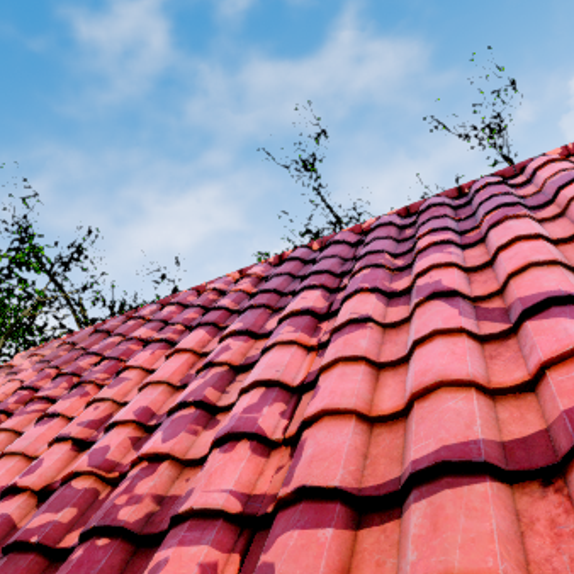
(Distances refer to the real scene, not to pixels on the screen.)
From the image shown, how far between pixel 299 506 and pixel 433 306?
149 centimetres

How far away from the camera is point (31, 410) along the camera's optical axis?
14.7 feet

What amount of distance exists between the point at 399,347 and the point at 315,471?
108 centimetres

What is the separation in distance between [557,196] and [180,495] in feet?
10.7

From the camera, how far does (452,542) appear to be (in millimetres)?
1414

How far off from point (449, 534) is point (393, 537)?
263mm

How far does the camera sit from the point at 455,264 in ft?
11.5

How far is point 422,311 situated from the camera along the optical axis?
301cm

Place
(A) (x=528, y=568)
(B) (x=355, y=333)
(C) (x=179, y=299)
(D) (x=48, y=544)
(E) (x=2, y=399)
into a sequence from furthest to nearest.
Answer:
1. (C) (x=179, y=299)
2. (E) (x=2, y=399)
3. (B) (x=355, y=333)
4. (D) (x=48, y=544)
5. (A) (x=528, y=568)

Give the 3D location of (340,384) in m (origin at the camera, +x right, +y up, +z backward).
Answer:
(0.25, -0.48, -2.55)

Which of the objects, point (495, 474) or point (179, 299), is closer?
point (495, 474)

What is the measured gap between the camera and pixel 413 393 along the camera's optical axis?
2237mm

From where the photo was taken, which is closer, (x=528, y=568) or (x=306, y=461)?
(x=528, y=568)

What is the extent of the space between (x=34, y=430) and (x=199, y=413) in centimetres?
164

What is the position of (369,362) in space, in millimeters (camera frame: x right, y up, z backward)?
(420, -407, -2780)

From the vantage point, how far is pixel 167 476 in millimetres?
2540

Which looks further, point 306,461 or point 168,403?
point 168,403

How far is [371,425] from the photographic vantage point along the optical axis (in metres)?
2.31

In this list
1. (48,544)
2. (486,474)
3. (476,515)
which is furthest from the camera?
(48,544)

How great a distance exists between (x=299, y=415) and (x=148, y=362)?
2.13 metres

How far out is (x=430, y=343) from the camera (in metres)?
2.60

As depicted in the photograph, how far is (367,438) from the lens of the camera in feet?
7.25

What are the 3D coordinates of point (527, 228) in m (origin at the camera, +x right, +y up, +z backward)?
(1.48, 0.33, -3.48)
